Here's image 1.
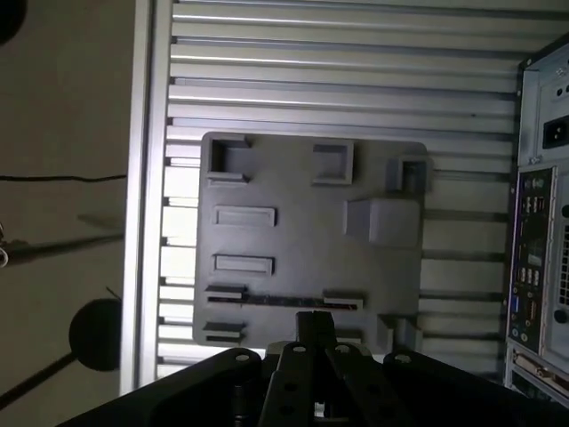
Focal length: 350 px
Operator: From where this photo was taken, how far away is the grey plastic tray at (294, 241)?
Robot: It's roughly 0.336 meters from the lens.
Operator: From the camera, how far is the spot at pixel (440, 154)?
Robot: Looks like 0.341 meters.
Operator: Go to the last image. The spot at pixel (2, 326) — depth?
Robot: 1.173 meters or so.
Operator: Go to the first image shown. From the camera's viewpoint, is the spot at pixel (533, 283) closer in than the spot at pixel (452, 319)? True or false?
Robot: True.
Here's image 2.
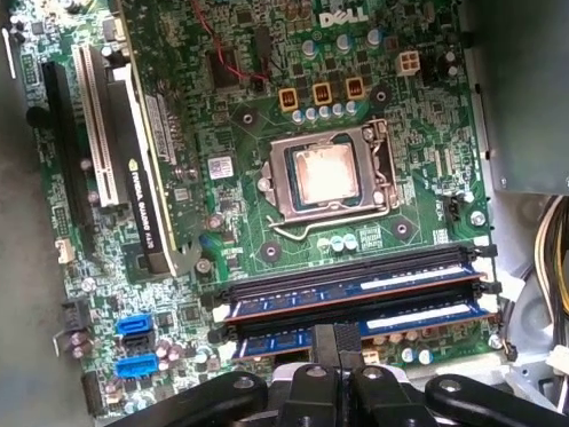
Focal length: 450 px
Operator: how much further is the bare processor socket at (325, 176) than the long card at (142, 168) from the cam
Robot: Estimated 0.064 meters.
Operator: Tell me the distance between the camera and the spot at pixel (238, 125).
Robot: The spot at pixel (238, 125) sits about 0.253 meters away.
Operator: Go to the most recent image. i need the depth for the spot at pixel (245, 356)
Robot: Estimated at 0.237 meters.
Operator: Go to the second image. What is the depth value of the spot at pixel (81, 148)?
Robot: It's roughly 0.248 meters from the lens.
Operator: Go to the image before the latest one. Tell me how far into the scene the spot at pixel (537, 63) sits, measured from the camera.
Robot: It's roughly 0.314 meters from the lens.
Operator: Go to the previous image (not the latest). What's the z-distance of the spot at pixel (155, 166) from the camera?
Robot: About 0.344 meters from the camera.
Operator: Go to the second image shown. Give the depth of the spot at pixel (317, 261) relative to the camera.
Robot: It's roughly 0.258 meters from the lens.
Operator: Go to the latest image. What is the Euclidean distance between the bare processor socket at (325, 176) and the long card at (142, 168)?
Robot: The distance is about 0.103 meters.
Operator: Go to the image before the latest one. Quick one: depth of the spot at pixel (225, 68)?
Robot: About 0.342 meters.
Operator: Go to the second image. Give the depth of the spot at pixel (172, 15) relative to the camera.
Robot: The spot at pixel (172, 15) sits about 0.249 meters away.
